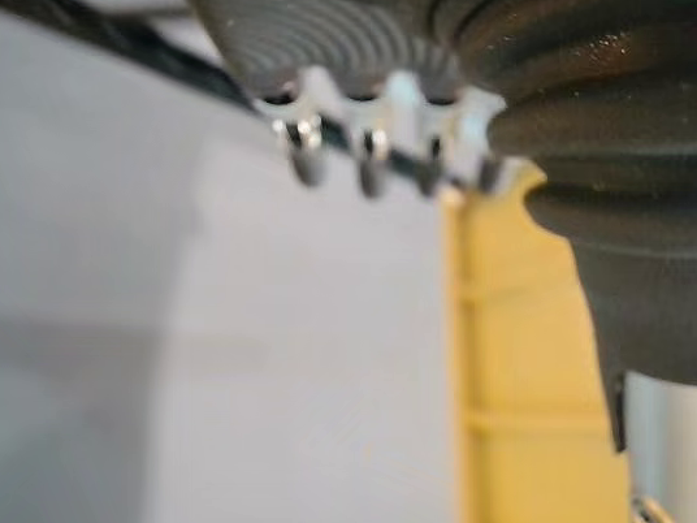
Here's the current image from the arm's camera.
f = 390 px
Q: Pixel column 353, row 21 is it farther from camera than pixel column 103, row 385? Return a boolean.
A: false
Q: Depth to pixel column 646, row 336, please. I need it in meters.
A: about 0.064 m
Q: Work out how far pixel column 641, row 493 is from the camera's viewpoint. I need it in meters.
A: about 0.074 m
